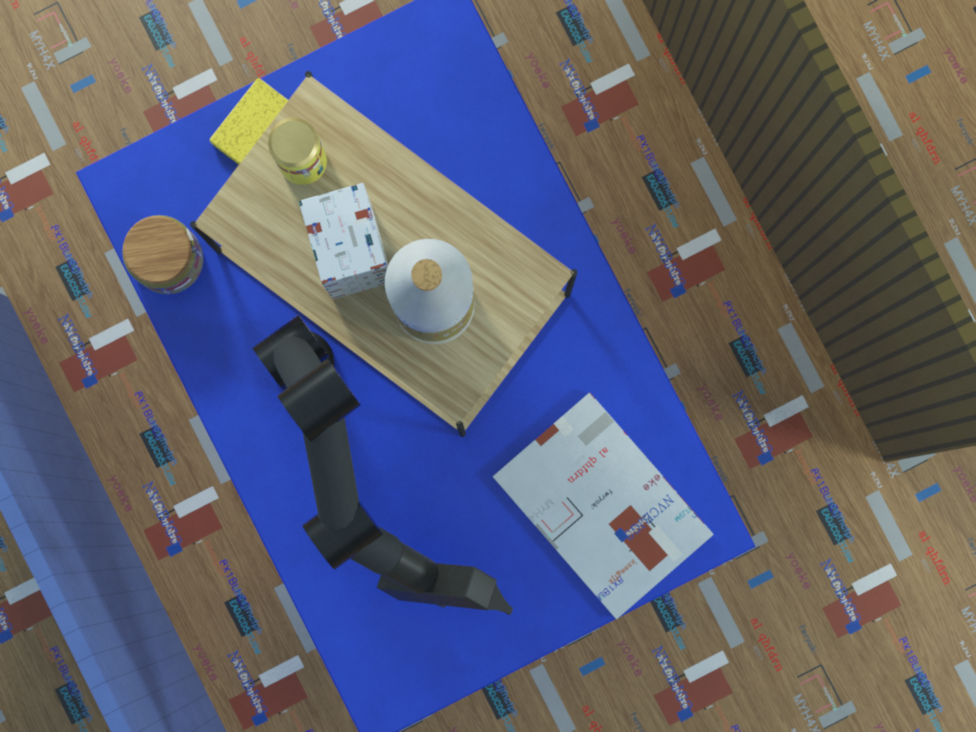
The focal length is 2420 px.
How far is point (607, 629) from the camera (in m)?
3.49
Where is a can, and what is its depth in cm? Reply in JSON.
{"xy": [298, 150], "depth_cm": 253.8}
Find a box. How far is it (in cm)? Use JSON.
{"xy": [345, 241], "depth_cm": 250.6}
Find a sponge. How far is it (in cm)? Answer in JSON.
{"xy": [248, 121], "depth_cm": 289.7}
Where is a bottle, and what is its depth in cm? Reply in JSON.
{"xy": [430, 290], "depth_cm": 236.6}
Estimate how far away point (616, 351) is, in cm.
290.6
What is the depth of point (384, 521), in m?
2.89
